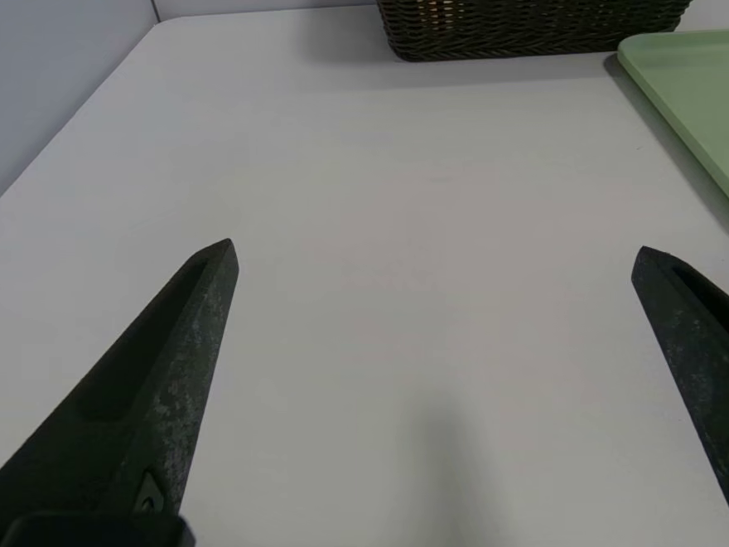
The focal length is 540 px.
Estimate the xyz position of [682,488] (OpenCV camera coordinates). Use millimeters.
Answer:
(106, 72, 171)

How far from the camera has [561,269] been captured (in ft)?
0.824

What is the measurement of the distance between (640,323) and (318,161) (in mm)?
213

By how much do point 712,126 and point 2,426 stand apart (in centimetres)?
41.2

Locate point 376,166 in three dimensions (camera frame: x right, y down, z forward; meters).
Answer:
(0.008, -0.067, 0.333)

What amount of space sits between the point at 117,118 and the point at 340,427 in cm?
32.9

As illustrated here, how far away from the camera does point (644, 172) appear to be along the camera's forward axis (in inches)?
11.92

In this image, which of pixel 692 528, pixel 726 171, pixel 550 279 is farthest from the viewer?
pixel 726 171

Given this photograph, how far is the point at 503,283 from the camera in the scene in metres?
0.249

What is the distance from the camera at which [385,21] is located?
0.422 m

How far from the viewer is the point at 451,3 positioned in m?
0.398

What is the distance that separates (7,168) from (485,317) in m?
0.331

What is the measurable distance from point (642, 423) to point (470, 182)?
16.7 centimetres

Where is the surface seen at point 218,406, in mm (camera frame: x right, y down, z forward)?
(-57, 52, 214)

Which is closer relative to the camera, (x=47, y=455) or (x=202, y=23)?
(x=47, y=455)

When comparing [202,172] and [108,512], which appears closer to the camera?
[108,512]

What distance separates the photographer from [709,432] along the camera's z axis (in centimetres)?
9.0

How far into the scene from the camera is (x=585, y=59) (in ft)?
1.398

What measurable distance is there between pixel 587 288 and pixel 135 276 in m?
0.222

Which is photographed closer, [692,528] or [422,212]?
[692,528]

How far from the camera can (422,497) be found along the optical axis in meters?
0.179

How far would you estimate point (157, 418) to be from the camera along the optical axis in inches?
3.15

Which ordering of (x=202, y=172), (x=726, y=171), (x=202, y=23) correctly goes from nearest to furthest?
1. (x=726, y=171)
2. (x=202, y=172)
3. (x=202, y=23)
